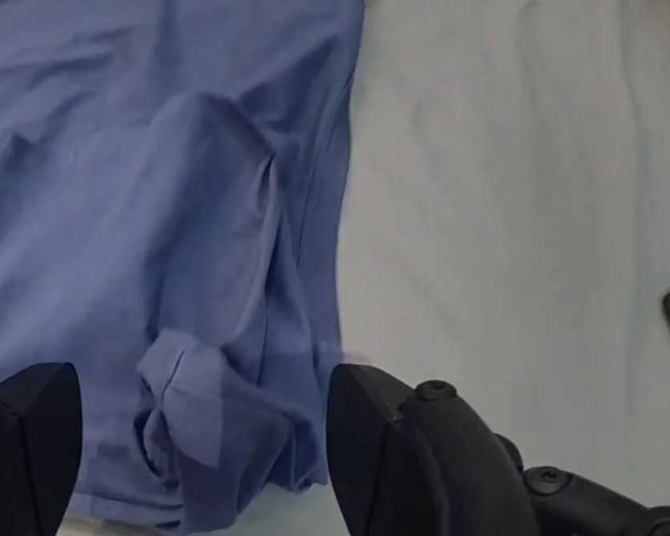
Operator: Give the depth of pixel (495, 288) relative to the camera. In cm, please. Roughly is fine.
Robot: 23 cm
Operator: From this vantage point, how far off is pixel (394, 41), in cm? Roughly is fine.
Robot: 30 cm
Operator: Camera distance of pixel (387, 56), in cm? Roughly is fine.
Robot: 29 cm
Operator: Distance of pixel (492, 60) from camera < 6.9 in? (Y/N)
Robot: N
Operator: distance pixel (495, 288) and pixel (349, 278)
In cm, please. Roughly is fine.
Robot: 7 cm
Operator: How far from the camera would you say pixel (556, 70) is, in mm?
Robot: 310 mm
